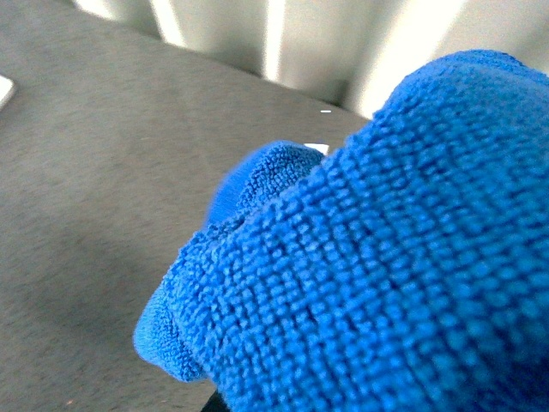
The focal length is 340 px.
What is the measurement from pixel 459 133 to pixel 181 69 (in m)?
0.496

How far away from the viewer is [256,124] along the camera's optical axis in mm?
465

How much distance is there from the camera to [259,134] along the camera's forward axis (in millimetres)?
460

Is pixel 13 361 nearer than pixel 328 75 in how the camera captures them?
Yes

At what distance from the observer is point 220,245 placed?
0.228ft

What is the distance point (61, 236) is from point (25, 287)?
6.5 cm

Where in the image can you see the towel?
(369, 258)

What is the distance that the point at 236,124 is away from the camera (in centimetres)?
46.3

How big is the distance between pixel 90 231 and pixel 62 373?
0.152m

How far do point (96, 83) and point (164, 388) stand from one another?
1.313 ft

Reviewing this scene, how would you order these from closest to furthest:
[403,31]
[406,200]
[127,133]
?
[406,200] < [403,31] < [127,133]

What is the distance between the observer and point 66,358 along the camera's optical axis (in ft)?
1.155

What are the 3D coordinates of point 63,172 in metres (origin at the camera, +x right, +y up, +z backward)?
(-0.263, 0.047, -0.422)

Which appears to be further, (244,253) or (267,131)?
(267,131)

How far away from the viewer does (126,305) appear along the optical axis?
375 millimetres

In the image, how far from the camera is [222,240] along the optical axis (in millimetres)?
70

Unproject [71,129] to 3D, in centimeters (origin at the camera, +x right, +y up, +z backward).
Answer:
(-26.5, 10.6, -44.2)

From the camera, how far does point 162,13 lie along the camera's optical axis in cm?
45.7
